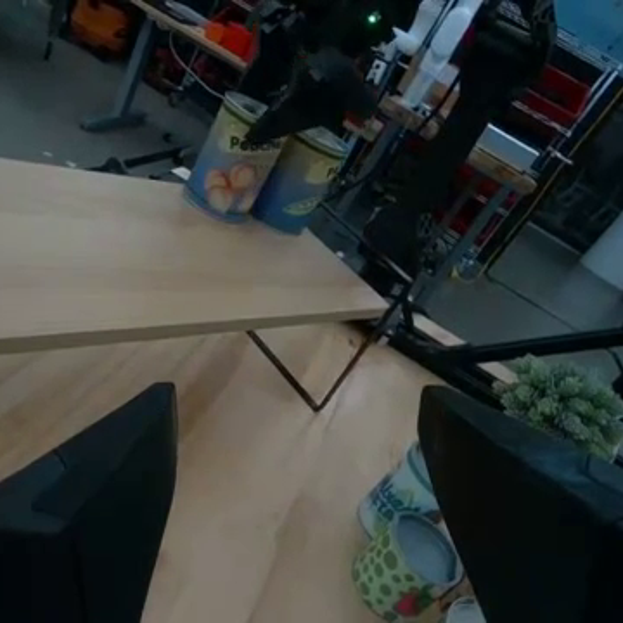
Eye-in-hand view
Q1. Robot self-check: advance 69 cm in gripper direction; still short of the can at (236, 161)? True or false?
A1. False

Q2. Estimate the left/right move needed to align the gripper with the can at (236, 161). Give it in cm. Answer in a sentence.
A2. I'd say 3 cm left.

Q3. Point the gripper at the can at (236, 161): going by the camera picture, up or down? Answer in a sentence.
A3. Shift up.

